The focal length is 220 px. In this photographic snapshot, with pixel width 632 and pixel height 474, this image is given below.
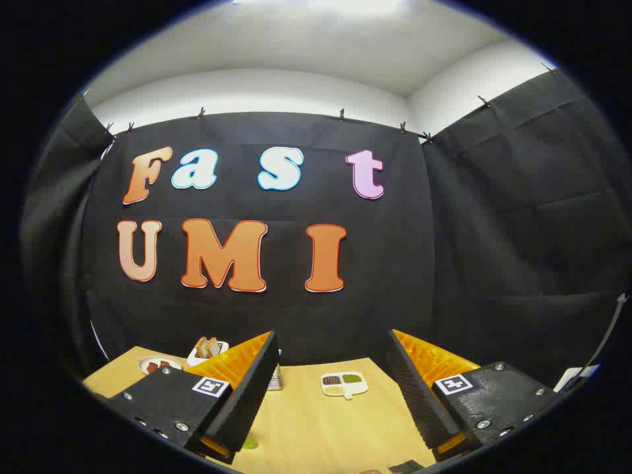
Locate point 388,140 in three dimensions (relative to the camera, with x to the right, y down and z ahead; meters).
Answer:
(0.396, -0.632, 1.059)

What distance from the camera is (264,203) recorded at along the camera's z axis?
2.861 feet

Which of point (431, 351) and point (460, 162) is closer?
point (431, 351)

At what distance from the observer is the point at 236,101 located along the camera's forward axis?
3.858ft

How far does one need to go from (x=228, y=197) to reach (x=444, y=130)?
1.222m

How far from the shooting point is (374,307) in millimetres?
864

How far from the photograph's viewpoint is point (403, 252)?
936mm

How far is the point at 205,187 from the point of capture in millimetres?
848

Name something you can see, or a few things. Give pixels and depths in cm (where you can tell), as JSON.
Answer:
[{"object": "divided dish", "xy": [344, 384], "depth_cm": 57.7}, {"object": "small plate", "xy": [157, 360]}, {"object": "wooden table", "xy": [314, 428]}]

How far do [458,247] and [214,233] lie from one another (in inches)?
42.04

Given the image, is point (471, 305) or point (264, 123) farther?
point (264, 123)

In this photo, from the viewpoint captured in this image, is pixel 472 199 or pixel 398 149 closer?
pixel 472 199

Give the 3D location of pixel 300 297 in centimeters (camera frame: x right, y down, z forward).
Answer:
(-6.4, 27.2, 82.4)

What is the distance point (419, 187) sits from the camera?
3.388 ft

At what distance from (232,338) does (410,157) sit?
4.490 ft

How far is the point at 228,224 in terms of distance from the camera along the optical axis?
2.712 feet

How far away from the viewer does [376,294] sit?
34.47 inches

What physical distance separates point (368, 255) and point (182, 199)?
0.877 metres
